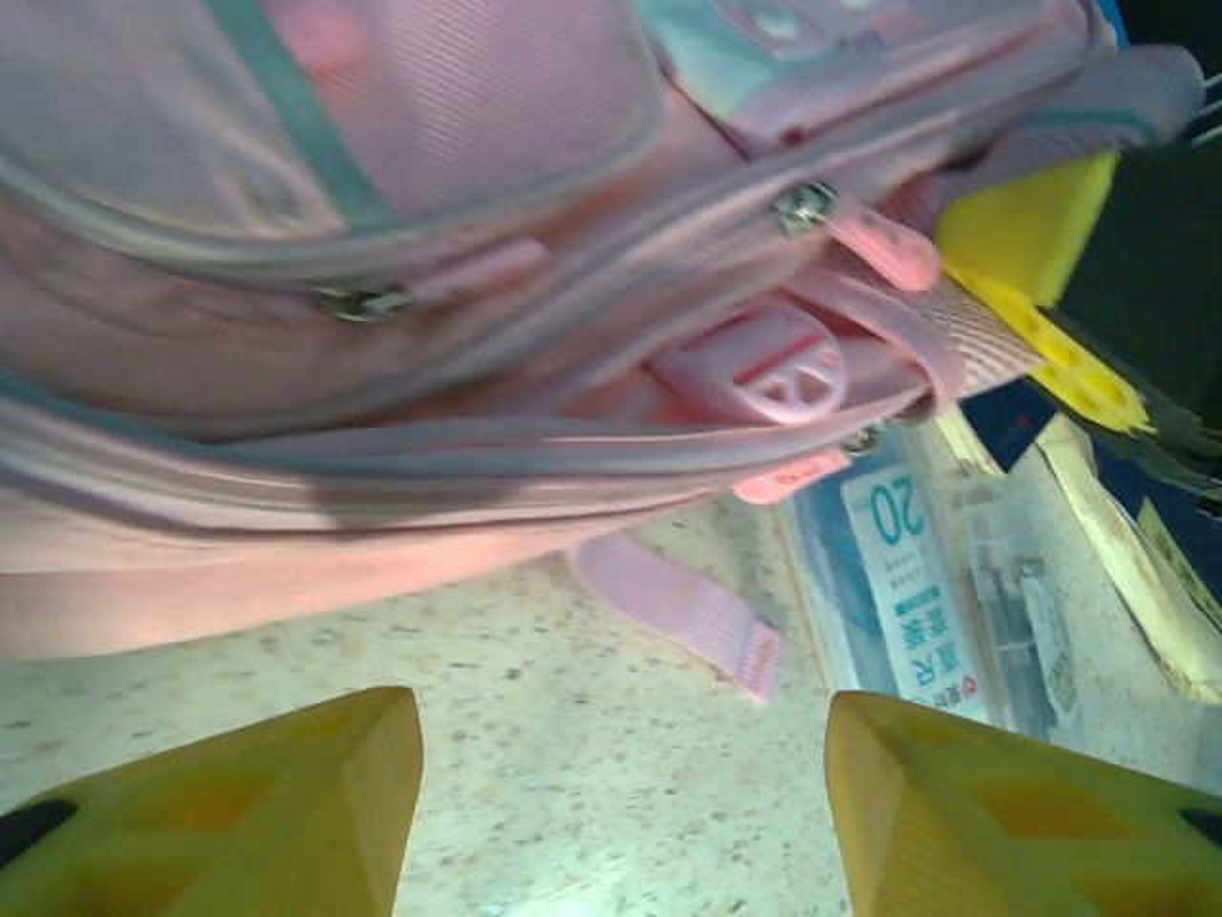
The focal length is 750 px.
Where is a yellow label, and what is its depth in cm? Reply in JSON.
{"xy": [1152, 524], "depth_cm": 39.9}
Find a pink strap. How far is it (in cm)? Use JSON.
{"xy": [659, 593], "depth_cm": 24.8}
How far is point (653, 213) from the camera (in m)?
0.161
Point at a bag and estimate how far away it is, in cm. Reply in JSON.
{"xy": [396, 295], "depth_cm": 14.6}
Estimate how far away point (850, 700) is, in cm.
8.6
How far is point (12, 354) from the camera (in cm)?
12.4
